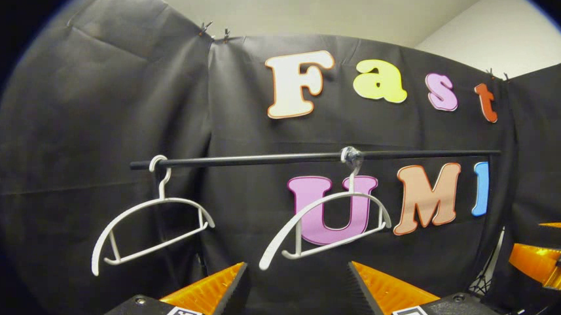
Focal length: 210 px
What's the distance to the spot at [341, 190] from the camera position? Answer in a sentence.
The distance between the lens and the spot at [341, 190] is 68.8 cm.

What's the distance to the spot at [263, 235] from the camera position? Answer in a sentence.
The distance between the lens and the spot at [263, 235] is 68.6 cm.

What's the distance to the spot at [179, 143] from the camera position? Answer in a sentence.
The distance between the lens and the spot at [179, 143] is 60.0 cm.

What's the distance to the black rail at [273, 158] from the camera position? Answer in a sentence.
The distance between the lens and the black rail at [273, 158] is 34.5 cm.

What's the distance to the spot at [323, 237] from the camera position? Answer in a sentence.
The distance between the lens and the spot at [323, 237] is 66.7 cm.

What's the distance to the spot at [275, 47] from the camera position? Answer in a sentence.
The distance between the lens and the spot at [275, 47] is 80.3 cm.

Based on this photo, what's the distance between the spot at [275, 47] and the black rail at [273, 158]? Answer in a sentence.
A string stretched from the spot at [275, 47] to the black rail at [273, 158] would measure 71.8 cm.

